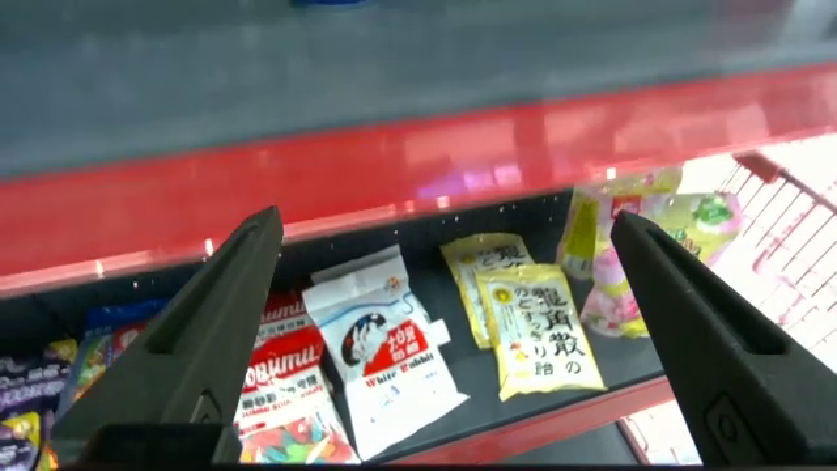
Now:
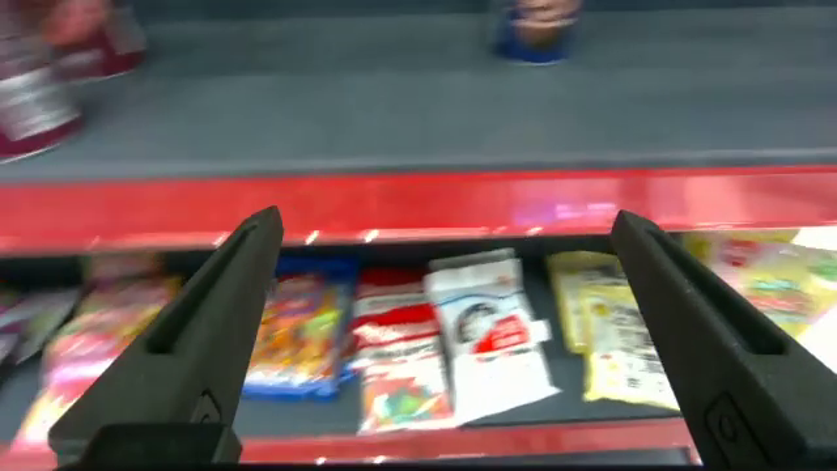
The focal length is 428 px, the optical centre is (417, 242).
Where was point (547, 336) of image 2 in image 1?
[447, 338]
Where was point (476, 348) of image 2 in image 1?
[369, 368]
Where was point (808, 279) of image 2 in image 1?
[694, 226]
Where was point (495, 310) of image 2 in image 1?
[386, 319]
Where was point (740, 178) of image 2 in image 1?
[591, 108]
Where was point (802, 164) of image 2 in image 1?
[660, 81]
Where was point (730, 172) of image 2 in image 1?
[576, 101]
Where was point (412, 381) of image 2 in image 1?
[299, 424]
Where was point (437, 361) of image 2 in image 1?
[324, 394]
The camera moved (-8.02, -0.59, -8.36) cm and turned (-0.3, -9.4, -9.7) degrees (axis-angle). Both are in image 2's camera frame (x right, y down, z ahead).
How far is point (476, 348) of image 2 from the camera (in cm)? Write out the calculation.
In image 1: (369, 368)
Lens distortion: small
With the camera's turn undone = (369, 368) rotated by (0.3, 9.4, 9.7) degrees = (419, 361)
Shift in x = 419 - 476 = -57 px
Pixels from centre = 419 - 417 = 2 px
Depth = (focal length * move right - pixels from centre * move ahead) / shift = (428 * (-8.02) - 2 * (-8.36)) / (-57) = (-3432.56 - (-16.72)) / (-57) = -3415.84 / (-57) = 59.9 cm
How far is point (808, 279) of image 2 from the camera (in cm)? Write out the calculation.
In image 1: (694, 226)
Lens distortion: small
With the camera's turn undone = (694, 226) rotated by (0.3, 9.4, 9.7) degrees = (805, 281)
Shift in x = 805 - 808 = -3 px, too small to triangulate
Depth by eye: about 51.8 cm
